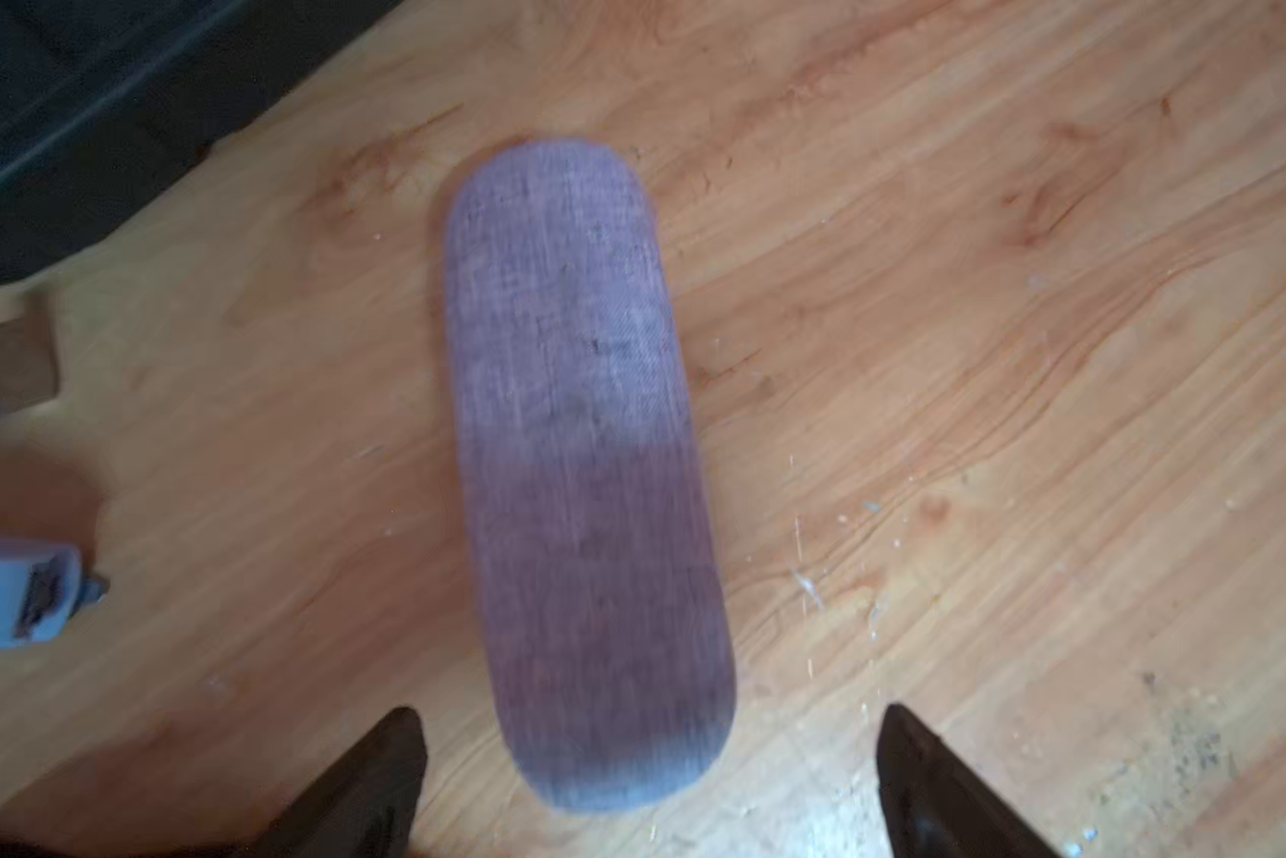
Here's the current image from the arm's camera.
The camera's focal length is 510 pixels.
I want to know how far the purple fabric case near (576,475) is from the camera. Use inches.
Estimated at 5.6 inches.
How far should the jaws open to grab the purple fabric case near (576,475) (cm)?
Maybe 6.8 centimeters.
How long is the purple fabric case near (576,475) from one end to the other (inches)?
around 7.1 inches
